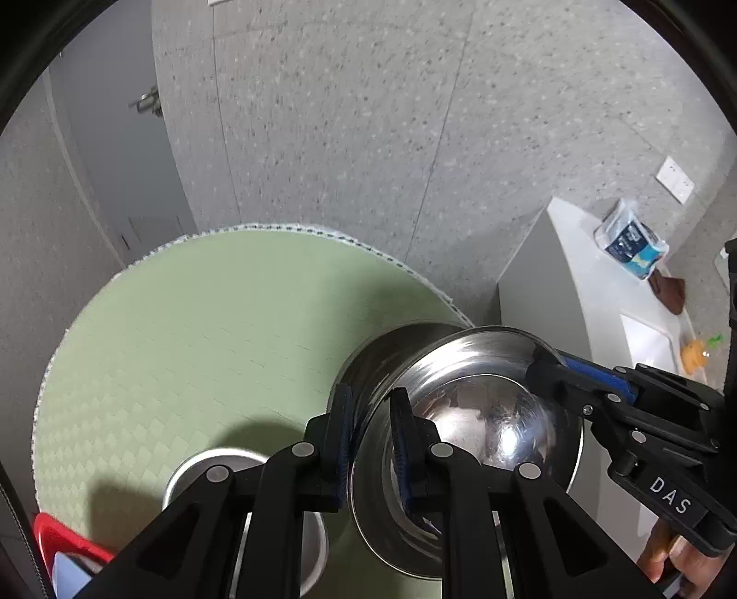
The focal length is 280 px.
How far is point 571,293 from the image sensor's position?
56.4 centimetres

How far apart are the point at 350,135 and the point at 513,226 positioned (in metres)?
0.61

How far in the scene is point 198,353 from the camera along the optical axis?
0.848 ft

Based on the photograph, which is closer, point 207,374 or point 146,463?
point 146,463

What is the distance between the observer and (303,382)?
266 millimetres

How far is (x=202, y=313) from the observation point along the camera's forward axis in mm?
282

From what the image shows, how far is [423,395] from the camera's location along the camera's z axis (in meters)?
0.14

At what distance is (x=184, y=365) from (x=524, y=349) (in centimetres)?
29.5

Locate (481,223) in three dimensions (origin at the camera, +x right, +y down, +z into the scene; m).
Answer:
(0.376, -0.326, 0.884)

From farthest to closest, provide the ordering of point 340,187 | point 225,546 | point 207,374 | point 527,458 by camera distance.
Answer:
1. point 340,187
2. point 207,374
3. point 527,458
4. point 225,546

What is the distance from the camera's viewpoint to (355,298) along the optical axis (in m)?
0.32

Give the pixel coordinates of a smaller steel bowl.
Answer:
[186, 478]

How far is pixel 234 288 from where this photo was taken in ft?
1.01

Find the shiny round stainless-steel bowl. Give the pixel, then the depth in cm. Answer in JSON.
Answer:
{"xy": [479, 429], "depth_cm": 14.6}

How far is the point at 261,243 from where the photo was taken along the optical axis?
348 millimetres

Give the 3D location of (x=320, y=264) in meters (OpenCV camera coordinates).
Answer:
(-0.059, -0.066, 0.340)

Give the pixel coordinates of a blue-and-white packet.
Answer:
(631, 242)

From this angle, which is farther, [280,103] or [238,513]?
[280,103]

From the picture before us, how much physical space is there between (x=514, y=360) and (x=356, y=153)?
0.78 meters

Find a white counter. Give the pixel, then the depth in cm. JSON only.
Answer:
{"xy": [576, 295], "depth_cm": 54.1}

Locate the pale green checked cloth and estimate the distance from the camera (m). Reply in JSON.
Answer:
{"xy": [207, 332], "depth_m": 0.273}

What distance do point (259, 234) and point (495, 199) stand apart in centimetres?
74.6
